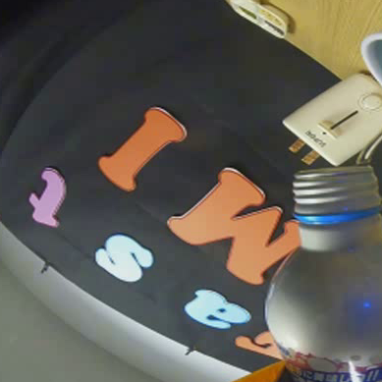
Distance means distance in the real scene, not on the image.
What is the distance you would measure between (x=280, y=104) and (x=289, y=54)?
153mm

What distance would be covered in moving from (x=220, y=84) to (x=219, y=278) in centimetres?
69.7

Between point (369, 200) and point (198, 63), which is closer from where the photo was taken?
point (369, 200)

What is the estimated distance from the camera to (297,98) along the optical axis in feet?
2.487

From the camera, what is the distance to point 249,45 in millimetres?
738

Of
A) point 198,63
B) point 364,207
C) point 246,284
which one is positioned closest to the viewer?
point 364,207

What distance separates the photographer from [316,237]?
91 millimetres

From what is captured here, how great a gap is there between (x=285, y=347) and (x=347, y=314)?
1.10 inches

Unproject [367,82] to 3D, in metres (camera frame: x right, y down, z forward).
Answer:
(0.222, -0.188, 0.384)

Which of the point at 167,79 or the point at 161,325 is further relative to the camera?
the point at 161,325

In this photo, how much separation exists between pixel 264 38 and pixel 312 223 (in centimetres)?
78.1

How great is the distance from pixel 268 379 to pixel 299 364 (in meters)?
0.022

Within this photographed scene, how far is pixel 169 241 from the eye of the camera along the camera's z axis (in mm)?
1032

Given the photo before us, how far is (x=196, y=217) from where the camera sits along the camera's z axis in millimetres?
972

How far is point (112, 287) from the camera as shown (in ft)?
3.898

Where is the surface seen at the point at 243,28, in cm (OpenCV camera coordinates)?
(6.7, -47.5, 72.8)

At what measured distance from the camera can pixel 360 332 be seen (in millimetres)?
74

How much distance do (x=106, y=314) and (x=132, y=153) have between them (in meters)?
1.004

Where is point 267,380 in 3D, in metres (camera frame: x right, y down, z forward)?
(0.022, 0.082, 0.101)

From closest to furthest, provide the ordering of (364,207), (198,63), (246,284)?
(364,207)
(198,63)
(246,284)

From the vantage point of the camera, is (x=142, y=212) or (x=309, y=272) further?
(x=142, y=212)

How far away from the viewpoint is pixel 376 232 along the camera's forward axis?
86 millimetres

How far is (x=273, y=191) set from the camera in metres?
0.884
